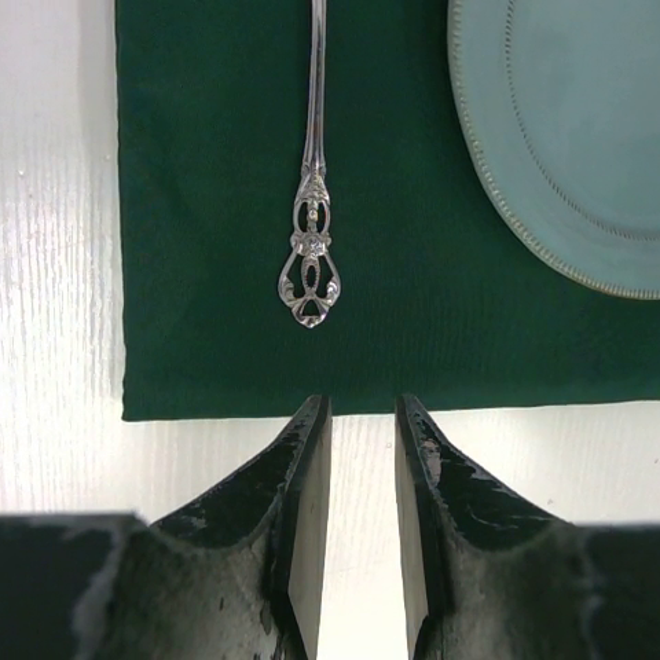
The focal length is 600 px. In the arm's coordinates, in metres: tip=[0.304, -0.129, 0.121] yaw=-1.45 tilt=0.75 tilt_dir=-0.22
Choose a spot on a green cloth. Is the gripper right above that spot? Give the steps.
Green cloth: at (464, 326)
Spot straight below the gripper: (289, 335)
Gap right in the image ≈ 0.080 m
Gap up in the image ≈ -0.001 m
Image right, in the arm's axes = (cos(yaw), sin(yaw)) = (cos(-1.45), sin(-1.45)) = (0.121, -0.993)
Image up, in the arm's axes = (-sin(yaw), cos(yaw)) = (0.993, 0.121)
Move = gap right · image right + gap up · image up = 0.080 · (0.121, -0.993) + (-0.001) · (0.993, 0.121) = (0.009, -0.080) m
Target = tip + move = (0.304, -0.129) + (0.009, -0.080) = (0.313, -0.209) m
Distance to move = √(0.009² + (-0.080)²) = 0.081 m
Lined up (within 0.02 m)? 0.081 ≥ 0.02, so no
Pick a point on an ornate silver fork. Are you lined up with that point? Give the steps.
Ornate silver fork: at (310, 305)
Spot straight below the gripper: (289, 335)
Gap right in the image ≈ 0.009 m
Gap up in the image ≈ 0.012 m
Image right, in the arm's axes = (cos(yaw), sin(yaw)) = (cos(-1.45), sin(-1.45)) = (0.121, -0.993)
Image up, in the arm's axes = (-sin(yaw), cos(yaw)) = (0.993, 0.121)
Move = gap right · image right + gap up · image up = 0.009 · (0.121, -0.993) + 0.012 · (0.993, 0.121) = (0.013, -0.007) m
Target = tip + move = (0.304, -0.129) + (0.013, -0.007) = (0.317, -0.136) m
Distance to move = √(0.013² + (-0.007)²) = 0.015 m
Lined up (within 0.02 m)? 0.015 < 0.02, so yes
